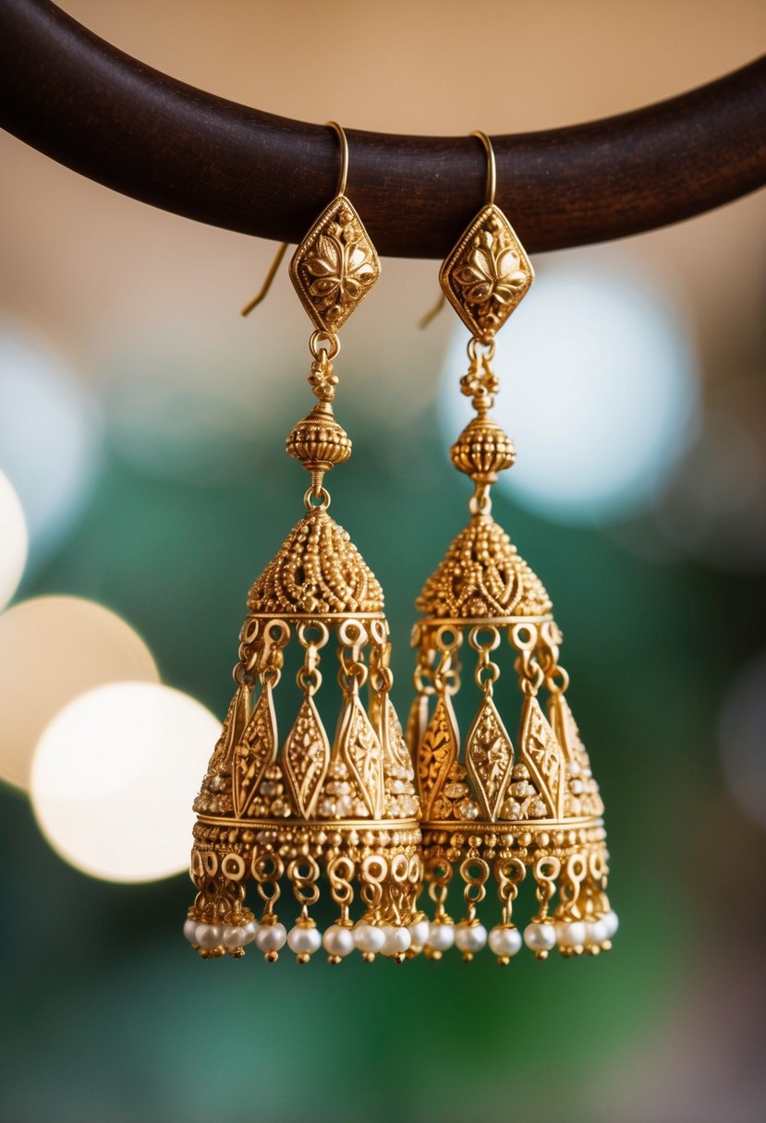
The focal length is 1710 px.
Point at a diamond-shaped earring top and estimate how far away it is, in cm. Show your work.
Location: (334, 266)
Opposite edges: (324, 331), (345, 196)
Span in pixels = √((345 − 324)² + (331 − 196)²) = 137 px
Physical span ≈ 1.3 cm
Distance from the camera = focal length × physical span ÷ span in pixels = 1710 × 1.3 ÷ 137 = 16.2 cm
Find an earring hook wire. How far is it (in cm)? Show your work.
Location: (285, 245)
Opposite edges: (248, 315), (346, 137)
Span in pixels = √((346 − 248)² + (315 − 137)²) = 203 px
Physical span ≈ 2.1 cm
Distance from the camera = focal length × physical span ÷ span in pixels = 1710 × 2.1 ÷ 203 = 17.7 cm
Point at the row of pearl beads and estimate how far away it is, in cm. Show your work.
Location: (307, 939)
Opposite edges: (186, 936), (421, 936)
Span in pixels = 421 − 186 = 235 px
Physical span ≈ 2.1 cm
Distance from the camera = focal length × physical span ÷ span in pixels = 1710 × 2.1 ÷ 235 = 15.3 cm
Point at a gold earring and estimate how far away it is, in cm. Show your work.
Location: (308, 768)
Opposite edges: (302, 959), (336, 128)
Span in pixels = √((336 − 302)² + (959 − 128)²) = 832 px
Physical span ≈ 7.6 cm
Distance from the camera = focal length × physical span ÷ span in pixels = 1710 × 7.6 ÷ 832 = 15.6 cm
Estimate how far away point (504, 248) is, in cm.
16.1
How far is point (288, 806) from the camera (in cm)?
15.4
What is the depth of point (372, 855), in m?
0.15
